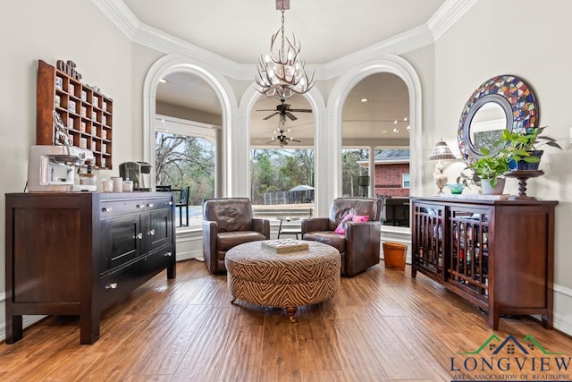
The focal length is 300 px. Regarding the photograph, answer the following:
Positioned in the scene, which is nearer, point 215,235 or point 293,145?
point 215,235

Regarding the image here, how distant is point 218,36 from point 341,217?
10.2 feet

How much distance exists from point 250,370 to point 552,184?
105 inches

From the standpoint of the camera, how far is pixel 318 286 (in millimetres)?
2547

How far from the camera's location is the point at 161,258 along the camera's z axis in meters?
3.27

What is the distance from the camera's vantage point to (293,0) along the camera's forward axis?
11.0 feet

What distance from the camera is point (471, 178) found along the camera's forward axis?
130 inches

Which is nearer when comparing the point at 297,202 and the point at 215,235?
the point at 215,235

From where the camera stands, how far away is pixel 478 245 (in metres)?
2.47

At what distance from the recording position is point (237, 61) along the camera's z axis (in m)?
4.92

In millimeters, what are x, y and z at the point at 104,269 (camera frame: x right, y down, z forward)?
(-1374, 594, 2238)

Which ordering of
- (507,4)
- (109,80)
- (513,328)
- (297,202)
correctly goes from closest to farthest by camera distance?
(513,328)
(507,4)
(109,80)
(297,202)

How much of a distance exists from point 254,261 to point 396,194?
6928 millimetres

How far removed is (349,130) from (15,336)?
233 inches

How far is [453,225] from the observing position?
9.26 feet

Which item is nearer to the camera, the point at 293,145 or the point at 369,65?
the point at 369,65

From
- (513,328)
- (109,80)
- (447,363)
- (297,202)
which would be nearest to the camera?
(447,363)

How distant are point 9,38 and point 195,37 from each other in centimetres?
237

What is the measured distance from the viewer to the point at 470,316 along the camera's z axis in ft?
8.29

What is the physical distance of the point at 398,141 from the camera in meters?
7.85

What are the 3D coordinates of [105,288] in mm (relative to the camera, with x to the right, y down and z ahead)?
(-1364, 734, 2234)

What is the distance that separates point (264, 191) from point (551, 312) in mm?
4231

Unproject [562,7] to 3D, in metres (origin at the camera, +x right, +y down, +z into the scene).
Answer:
(2.13, -1.41, 2.28)
